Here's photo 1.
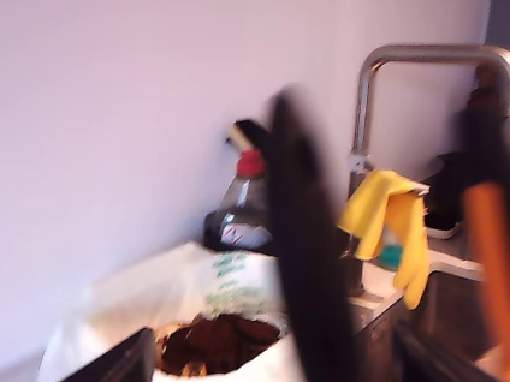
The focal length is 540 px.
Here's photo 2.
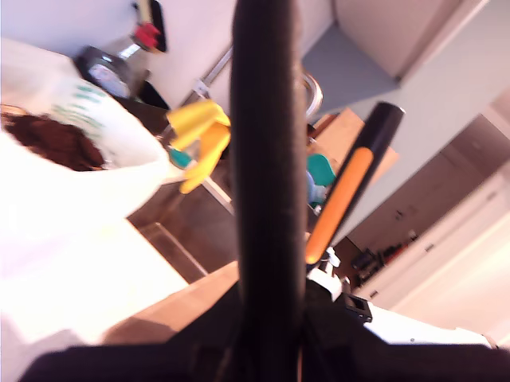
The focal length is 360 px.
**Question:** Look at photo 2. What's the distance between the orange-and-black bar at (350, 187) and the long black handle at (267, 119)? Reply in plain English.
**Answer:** 16.1 centimeters or so.

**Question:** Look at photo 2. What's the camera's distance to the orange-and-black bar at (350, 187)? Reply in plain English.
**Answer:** The camera is 22.5 centimeters from the orange-and-black bar at (350, 187).

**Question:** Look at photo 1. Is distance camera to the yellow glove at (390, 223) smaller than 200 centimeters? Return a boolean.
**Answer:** true

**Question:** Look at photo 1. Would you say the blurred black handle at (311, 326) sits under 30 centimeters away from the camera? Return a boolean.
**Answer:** true

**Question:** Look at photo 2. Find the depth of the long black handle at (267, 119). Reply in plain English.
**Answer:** I'd estimate 7.3 centimeters.

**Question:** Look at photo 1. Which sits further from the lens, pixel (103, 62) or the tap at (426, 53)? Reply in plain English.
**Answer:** The tap at (426, 53) is the farther one.

